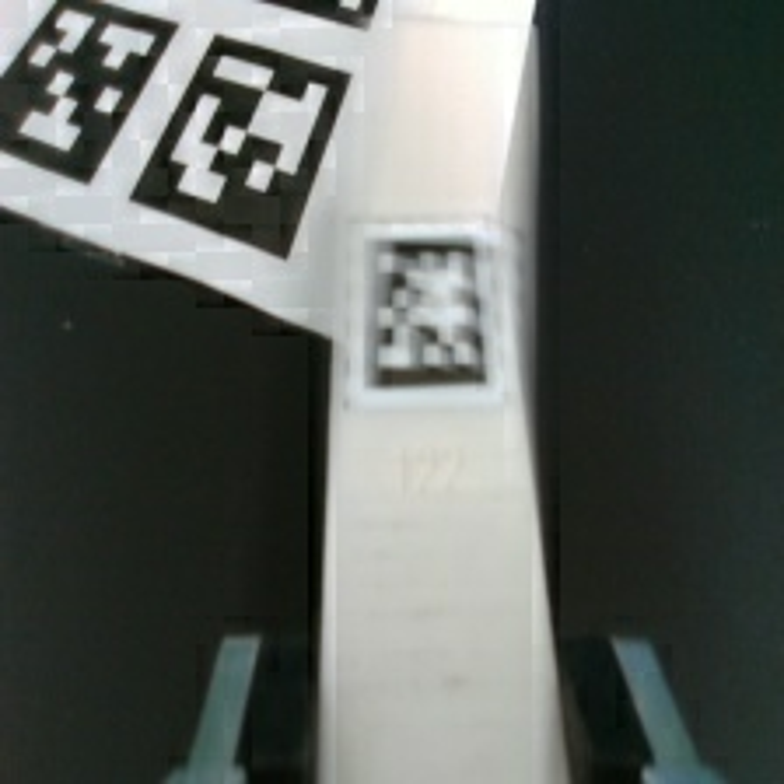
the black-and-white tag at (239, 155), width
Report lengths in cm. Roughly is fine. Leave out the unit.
5
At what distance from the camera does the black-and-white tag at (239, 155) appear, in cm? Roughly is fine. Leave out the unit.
16
